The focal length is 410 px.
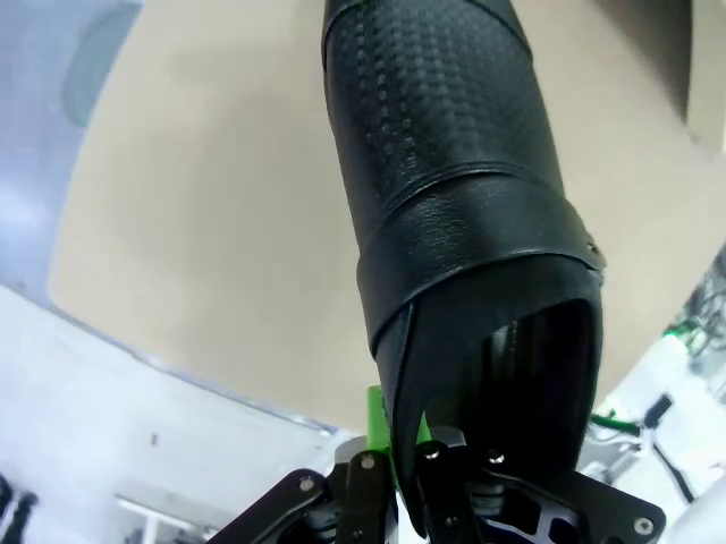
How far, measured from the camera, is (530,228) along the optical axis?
0.09 metres

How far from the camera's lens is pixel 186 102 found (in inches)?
8.91

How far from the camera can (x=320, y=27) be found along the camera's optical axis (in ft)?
0.71

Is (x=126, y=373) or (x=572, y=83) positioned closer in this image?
(x=572, y=83)

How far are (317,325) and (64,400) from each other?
1.64 meters

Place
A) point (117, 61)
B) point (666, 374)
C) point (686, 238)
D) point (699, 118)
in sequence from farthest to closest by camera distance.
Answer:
point (666, 374), point (686, 238), point (699, 118), point (117, 61)

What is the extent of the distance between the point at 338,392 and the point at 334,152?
21.5 cm

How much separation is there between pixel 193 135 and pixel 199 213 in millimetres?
56

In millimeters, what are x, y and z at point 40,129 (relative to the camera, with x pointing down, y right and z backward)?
(-491, -991, -864)

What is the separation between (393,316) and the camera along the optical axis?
0.10m

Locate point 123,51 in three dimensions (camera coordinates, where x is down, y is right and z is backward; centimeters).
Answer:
(-15.8, -16.2, -19.9)

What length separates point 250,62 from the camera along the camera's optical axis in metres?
0.22

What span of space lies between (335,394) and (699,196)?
418 millimetres

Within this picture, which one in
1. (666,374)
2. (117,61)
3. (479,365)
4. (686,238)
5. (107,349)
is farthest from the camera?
(107,349)

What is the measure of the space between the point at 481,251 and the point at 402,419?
4.5 cm

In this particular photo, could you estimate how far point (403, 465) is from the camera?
0.10m

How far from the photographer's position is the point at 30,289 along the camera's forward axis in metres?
1.10

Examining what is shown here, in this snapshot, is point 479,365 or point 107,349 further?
point 107,349

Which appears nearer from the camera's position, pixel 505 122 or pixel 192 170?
pixel 505 122

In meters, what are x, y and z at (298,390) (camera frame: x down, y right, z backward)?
(0.088, -0.067, -0.363)

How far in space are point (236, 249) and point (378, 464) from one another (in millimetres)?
223

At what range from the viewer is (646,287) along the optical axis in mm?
362

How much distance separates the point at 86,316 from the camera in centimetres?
29.2
